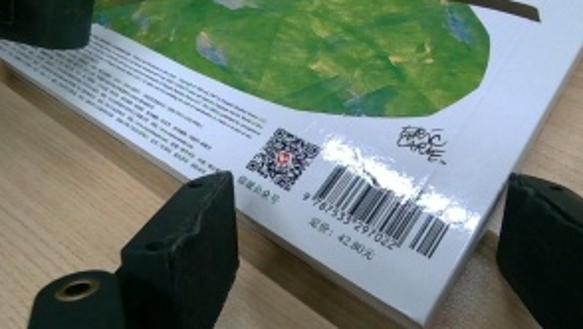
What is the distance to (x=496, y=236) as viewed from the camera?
0.102 meters

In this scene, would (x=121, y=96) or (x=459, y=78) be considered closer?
(x=459, y=78)

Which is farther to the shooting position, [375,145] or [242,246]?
[242,246]

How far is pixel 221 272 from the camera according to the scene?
0.084 meters

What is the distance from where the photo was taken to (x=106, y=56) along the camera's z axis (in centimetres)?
14.5

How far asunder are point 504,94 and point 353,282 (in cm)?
5.5

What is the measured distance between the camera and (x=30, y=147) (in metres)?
0.151

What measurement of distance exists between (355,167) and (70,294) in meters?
0.058

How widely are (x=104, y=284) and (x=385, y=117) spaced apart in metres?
0.066

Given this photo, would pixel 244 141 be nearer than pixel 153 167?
Yes

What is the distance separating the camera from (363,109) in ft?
0.332

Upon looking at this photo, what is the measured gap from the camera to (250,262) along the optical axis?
114 mm

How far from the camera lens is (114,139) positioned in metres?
0.146

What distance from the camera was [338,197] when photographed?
91 millimetres

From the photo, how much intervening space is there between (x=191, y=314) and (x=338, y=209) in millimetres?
36

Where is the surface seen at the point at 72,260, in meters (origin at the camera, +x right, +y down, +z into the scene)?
(-0.061, 0.027, 0.125)

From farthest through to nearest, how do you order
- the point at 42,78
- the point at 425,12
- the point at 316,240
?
the point at 42,78
the point at 425,12
the point at 316,240

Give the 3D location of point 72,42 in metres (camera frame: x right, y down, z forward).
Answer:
(-0.063, -0.035, 0.133)

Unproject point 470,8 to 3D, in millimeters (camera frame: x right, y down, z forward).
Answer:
(47, -41, 111)

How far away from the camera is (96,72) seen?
0.142 metres

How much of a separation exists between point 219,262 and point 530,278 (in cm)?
5.8

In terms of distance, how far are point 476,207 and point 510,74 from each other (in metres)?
0.035

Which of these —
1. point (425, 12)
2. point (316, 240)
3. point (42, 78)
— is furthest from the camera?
point (42, 78)
